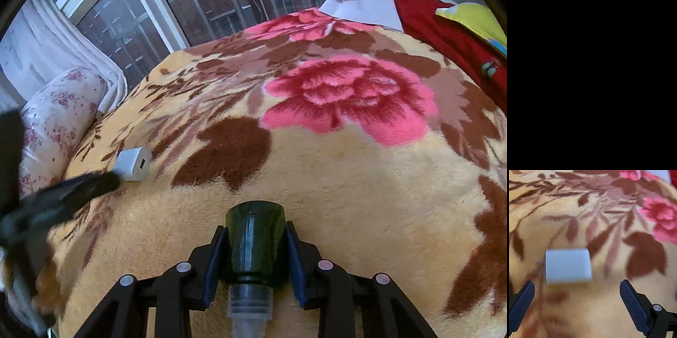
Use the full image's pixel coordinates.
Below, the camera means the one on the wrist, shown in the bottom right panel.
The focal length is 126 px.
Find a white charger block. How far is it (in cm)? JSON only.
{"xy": [568, 266], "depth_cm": 14.0}
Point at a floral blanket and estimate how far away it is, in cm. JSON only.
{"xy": [577, 215], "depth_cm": 20.9}
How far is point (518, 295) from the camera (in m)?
0.09
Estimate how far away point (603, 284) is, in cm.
15.3
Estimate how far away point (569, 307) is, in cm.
13.4
